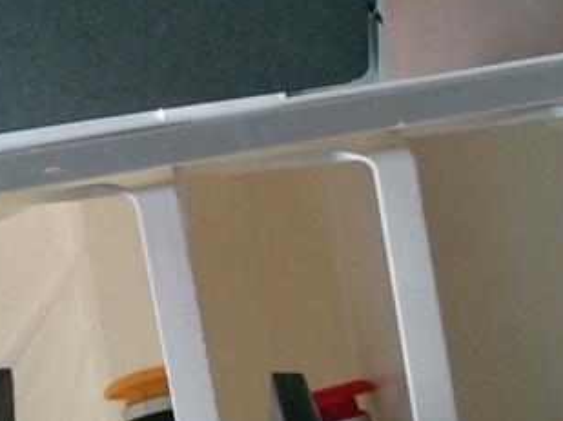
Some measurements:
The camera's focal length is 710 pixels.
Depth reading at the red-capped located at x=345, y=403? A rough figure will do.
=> 280 mm.
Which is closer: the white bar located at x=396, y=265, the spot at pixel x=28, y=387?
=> The white bar located at x=396, y=265.
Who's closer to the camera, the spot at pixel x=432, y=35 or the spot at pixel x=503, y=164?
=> The spot at pixel x=503, y=164.
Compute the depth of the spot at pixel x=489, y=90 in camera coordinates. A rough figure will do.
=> 200 mm.
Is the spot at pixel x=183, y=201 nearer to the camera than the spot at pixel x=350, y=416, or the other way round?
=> The spot at pixel x=183, y=201.
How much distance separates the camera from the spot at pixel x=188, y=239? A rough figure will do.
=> 193 mm.
